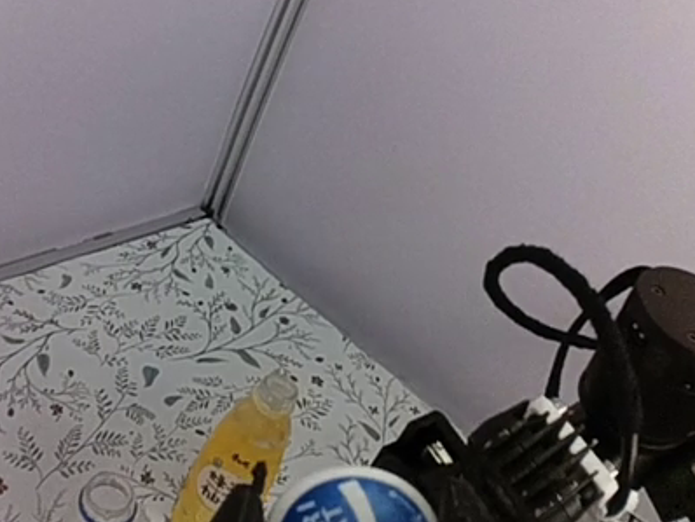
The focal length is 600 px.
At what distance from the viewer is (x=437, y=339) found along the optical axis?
825mm

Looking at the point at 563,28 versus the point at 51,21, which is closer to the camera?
the point at 51,21

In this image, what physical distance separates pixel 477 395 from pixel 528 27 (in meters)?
0.495

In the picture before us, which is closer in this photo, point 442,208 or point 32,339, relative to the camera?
point 32,339

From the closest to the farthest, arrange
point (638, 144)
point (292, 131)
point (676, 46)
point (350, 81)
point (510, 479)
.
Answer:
1. point (510, 479)
2. point (676, 46)
3. point (638, 144)
4. point (350, 81)
5. point (292, 131)

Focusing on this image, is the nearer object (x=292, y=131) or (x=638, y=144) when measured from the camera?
(x=638, y=144)

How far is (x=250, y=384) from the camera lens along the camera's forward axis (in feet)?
2.242

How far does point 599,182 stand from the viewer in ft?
2.131

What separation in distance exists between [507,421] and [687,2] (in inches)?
23.80

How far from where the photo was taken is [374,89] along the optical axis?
0.771 metres

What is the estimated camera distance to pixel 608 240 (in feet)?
2.173

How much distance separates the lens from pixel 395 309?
2.782 ft

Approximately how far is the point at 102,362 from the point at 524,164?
1.769ft

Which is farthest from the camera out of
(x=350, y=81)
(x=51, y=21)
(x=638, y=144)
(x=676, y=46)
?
(x=350, y=81)

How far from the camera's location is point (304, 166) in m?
0.865

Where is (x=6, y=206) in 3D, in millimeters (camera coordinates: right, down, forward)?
(-393, -55, 609)

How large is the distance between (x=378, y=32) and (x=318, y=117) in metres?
0.152

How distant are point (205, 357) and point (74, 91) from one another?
0.340 meters

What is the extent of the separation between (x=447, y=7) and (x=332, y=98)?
21.0 cm

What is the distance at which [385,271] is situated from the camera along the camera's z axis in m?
0.840

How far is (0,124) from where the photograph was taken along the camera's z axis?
1.760 feet

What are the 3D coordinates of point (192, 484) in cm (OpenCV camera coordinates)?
(-12.4, 18.2, 45.0)

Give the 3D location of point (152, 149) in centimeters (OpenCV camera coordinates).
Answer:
(-26.4, -14.8, 76.7)
